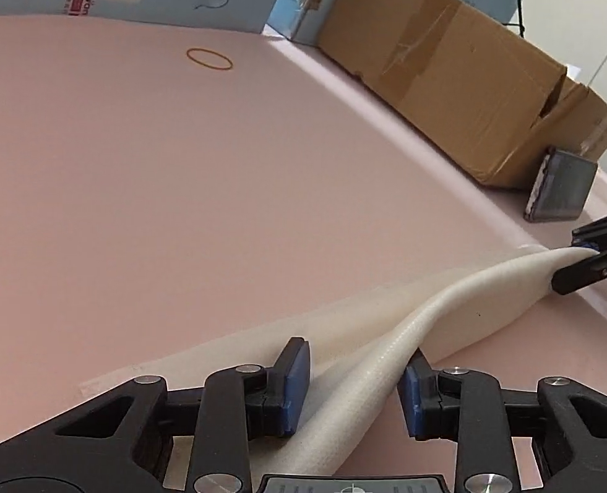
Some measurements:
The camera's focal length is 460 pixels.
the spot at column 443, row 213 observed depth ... 34.7 cm
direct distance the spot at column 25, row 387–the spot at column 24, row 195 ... 9.6 cm
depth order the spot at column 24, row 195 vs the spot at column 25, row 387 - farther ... the spot at column 24, row 195
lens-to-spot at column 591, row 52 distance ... 173.8 cm
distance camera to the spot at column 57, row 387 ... 12.8 cm
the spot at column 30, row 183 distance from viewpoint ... 18.8 cm
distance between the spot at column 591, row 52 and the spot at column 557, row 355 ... 214.0 cm
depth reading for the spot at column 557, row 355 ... 25.7 cm
